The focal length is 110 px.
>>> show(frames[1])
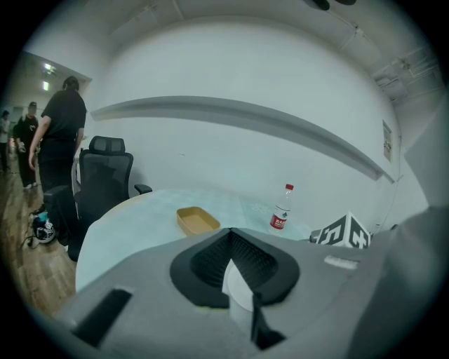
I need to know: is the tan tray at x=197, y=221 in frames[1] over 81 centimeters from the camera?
Nope.

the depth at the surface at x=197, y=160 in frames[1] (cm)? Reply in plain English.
About 94.4 centimeters from the camera.

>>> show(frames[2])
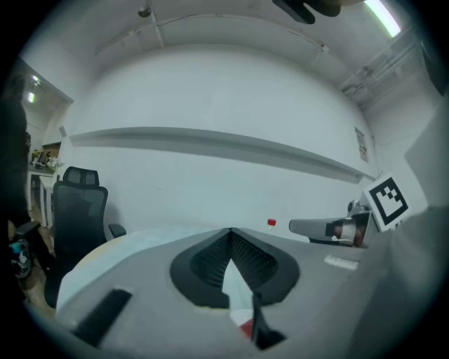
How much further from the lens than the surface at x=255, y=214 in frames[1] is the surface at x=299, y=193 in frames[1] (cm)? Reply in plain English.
I'd say 28.1 centimeters.

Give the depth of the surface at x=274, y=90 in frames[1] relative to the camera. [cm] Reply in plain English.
64.8 centimeters, roughly.

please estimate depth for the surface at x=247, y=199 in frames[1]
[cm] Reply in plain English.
85.0 centimeters, roughly.

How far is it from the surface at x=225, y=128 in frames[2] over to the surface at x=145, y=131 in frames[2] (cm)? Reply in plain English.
Close to 77.3 centimeters.

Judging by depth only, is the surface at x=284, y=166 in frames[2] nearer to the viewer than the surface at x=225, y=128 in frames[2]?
Nope.

